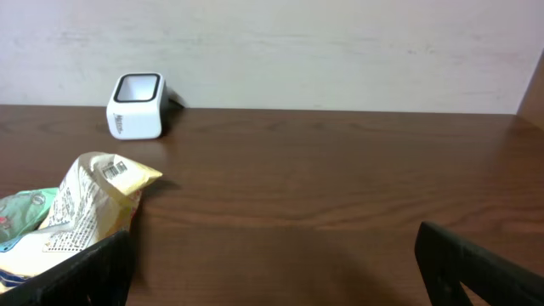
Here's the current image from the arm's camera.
1. A hand reaching in from which edge of the photo is less likely to knock the crinkled packet seen at (97,199), right or left?
A: right B: left
A
2. Would turning the camera to the left make the crinkled packet seen at (97,199) drift toward the edge of the frame?
A: no B: yes
A
